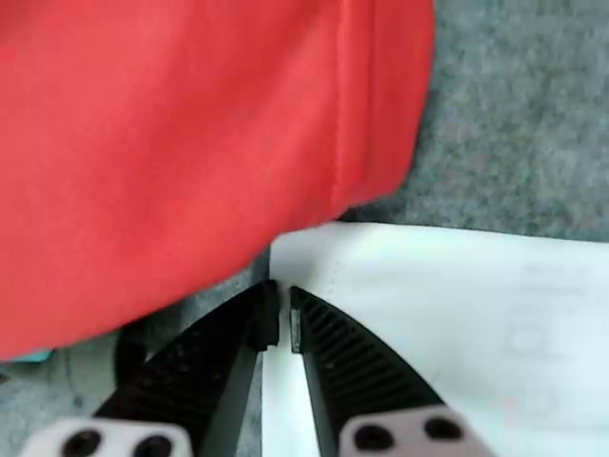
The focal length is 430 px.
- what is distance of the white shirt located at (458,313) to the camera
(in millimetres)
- around 121 mm
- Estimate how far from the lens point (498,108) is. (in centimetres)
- around 11.2 cm
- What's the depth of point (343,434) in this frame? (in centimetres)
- around 7.3 cm
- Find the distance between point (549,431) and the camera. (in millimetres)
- around 126 mm
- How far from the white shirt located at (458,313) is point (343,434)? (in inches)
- around 2.4 in
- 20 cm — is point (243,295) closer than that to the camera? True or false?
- true
